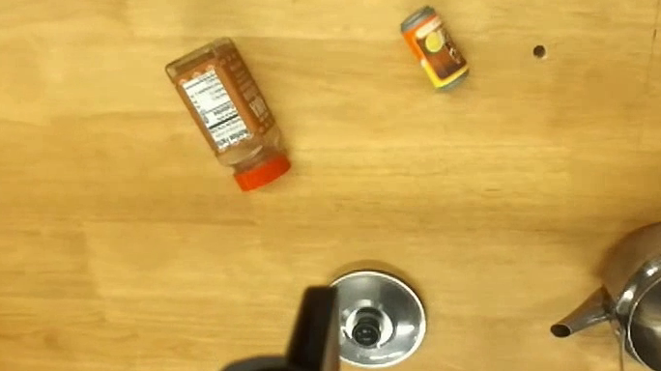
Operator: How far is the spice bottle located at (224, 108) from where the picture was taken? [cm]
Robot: It's 50.8 centimeters away.
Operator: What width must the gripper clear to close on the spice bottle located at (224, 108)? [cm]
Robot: 5.2 centimeters
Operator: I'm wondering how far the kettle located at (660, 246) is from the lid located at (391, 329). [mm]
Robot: It comes to 227 millimeters.
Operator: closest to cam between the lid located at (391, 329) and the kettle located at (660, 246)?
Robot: the kettle
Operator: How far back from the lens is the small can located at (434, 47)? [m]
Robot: Depth: 0.493 meters.
